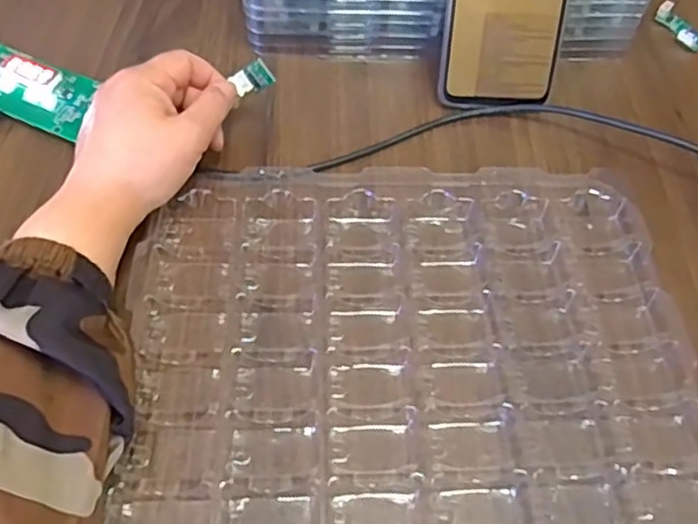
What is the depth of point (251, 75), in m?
0.411
